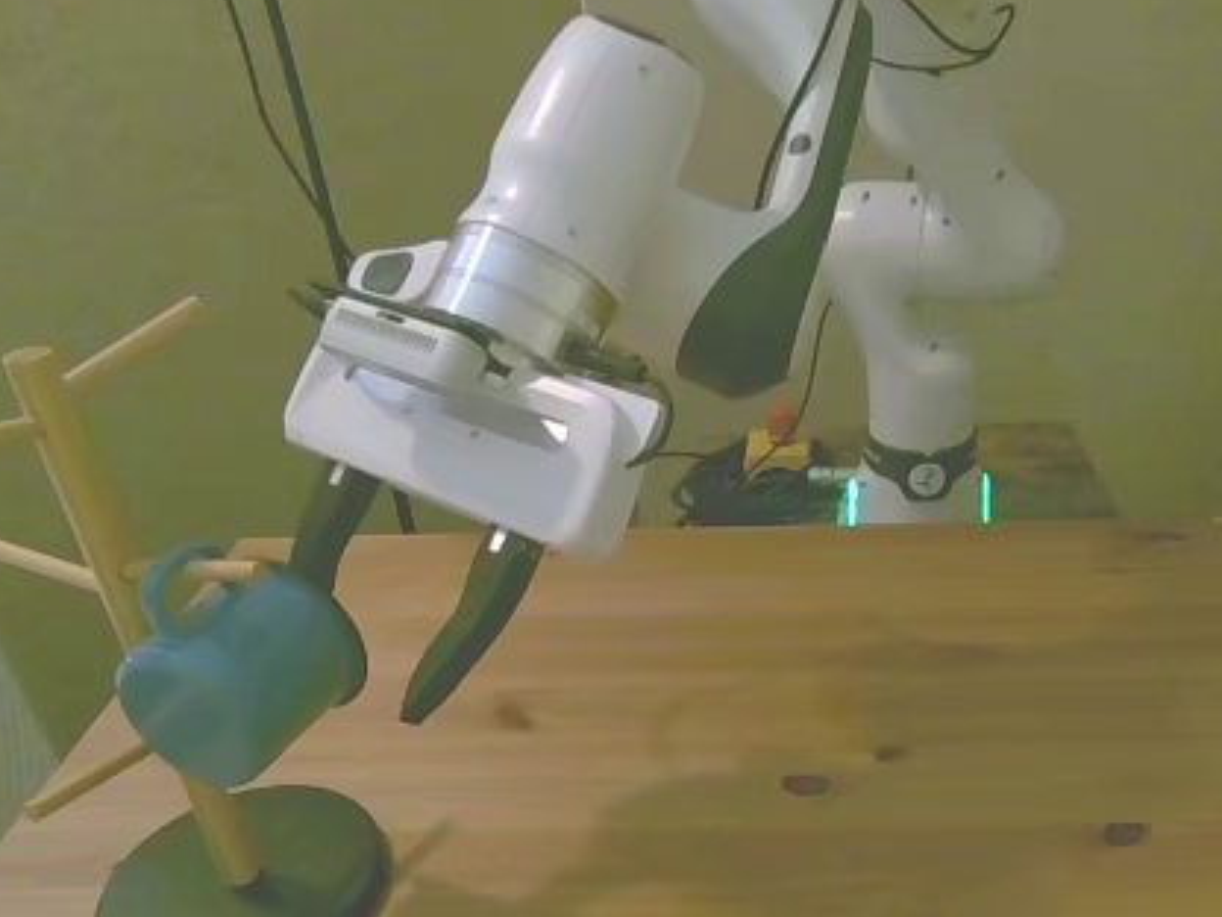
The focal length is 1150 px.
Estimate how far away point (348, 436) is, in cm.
56.5
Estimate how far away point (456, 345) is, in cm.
54.7
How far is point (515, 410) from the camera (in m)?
0.536
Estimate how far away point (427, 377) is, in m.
0.560
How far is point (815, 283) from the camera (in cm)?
63.1
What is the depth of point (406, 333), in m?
0.557
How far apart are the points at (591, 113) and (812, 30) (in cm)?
19.2
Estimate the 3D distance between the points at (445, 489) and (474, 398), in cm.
4.6
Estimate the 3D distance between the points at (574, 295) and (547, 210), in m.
0.040
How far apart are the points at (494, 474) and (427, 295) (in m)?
0.092
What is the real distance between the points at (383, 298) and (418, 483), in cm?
9.5
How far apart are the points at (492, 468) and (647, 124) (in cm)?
17.9
